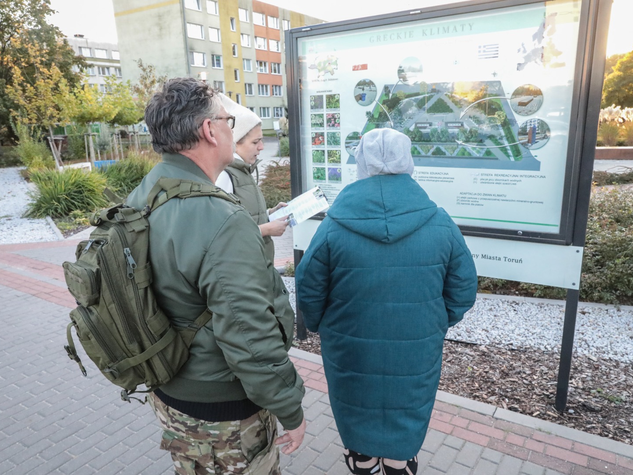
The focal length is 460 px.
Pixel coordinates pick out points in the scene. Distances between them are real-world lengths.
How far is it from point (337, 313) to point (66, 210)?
1131 cm

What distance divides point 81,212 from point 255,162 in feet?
31.5

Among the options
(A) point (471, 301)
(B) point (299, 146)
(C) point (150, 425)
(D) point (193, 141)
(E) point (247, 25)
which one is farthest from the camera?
(E) point (247, 25)

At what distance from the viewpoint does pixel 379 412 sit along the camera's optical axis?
198 cm

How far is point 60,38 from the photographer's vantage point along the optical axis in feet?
102

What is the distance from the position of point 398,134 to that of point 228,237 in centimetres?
85

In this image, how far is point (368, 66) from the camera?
11.5 feet

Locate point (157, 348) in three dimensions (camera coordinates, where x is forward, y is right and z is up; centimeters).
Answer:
(153, -52, -37)

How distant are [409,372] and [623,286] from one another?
422cm

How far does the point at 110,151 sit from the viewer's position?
59.5ft

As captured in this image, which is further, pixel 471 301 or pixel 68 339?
pixel 471 301

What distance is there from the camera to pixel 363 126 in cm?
366

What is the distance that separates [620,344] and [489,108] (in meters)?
2.60

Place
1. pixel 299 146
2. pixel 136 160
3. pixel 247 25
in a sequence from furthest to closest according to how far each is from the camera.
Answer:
pixel 247 25 > pixel 136 160 > pixel 299 146

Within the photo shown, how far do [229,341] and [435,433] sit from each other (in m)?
2.12

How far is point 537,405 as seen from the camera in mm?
3314

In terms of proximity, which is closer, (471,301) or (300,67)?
(471,301)

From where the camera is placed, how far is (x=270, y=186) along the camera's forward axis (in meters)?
11.0

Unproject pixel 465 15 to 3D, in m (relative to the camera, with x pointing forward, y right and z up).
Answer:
(3.05, 0.99, 1.47)

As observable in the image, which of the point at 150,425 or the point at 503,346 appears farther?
the point at 503,346

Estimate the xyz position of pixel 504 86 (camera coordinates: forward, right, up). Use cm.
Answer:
(301, 123, 99)

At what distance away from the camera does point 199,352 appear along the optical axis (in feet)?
5.29

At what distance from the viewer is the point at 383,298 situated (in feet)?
6.18
